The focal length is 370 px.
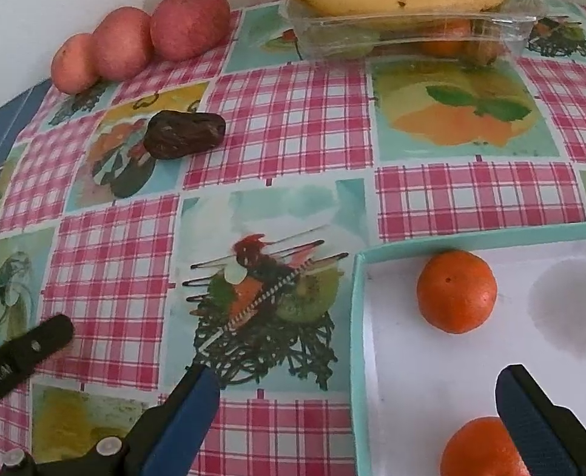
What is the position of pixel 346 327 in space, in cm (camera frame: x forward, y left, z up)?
(17.6, -2.5, -4.3)

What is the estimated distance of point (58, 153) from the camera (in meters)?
0.312

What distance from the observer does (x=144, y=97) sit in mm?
310

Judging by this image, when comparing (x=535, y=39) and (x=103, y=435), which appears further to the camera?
(x=535, y=39)

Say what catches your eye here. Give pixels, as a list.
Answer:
- teal-rimmed tray [366, 396]
- clear plastic box [410, 30]

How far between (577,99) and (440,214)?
156 mm

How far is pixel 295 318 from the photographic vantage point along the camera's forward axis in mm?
185

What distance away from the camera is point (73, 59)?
327 mm

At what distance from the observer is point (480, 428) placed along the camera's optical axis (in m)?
0.116

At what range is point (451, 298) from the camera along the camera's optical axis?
0.464 feet

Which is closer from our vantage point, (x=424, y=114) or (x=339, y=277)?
(x=339, y=277)

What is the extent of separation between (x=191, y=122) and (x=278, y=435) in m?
0.192

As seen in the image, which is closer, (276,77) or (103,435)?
(103,435)

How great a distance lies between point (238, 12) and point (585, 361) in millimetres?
429

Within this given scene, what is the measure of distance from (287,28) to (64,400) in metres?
0.350

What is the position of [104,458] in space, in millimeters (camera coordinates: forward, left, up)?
(66, 46, -48)

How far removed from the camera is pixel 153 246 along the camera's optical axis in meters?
0.227

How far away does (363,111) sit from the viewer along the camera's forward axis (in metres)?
0.231
